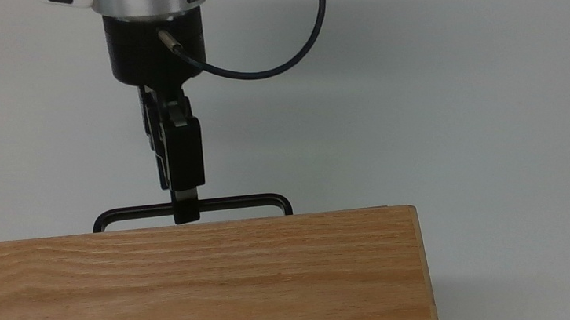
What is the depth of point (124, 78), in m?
0.535
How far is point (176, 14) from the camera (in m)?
0.520
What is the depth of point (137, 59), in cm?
52.1
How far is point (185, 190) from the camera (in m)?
0.563
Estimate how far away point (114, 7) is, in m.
0.501
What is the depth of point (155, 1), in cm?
49.6
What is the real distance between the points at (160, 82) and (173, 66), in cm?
1.6
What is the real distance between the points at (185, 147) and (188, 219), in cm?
7.5
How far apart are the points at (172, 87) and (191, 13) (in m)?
0.062
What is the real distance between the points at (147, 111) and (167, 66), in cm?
4.8
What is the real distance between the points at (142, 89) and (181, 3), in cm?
13.4
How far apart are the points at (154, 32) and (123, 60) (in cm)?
3.4
